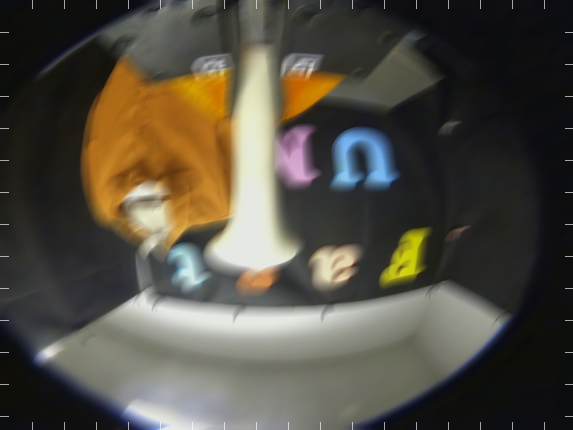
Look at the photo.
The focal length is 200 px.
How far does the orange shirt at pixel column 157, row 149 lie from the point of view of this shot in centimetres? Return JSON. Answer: {"estimate_cm": 30.8}
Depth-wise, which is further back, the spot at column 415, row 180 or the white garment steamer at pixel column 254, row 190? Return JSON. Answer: {"estimate": "spot at column 415, row 180"}
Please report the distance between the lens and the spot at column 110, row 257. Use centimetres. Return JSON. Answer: {"estimate_cm": 71.5}
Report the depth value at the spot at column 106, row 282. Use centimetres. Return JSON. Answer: {"estimate_cm": 64.4}
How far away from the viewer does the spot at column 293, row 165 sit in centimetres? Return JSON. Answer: {"estimate_cm": 85.7}
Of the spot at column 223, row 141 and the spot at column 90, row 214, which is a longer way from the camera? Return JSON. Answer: {"estimate": "spot at column 90, row 214"}
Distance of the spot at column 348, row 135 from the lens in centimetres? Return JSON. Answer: {"estimate_cm": 82.5}
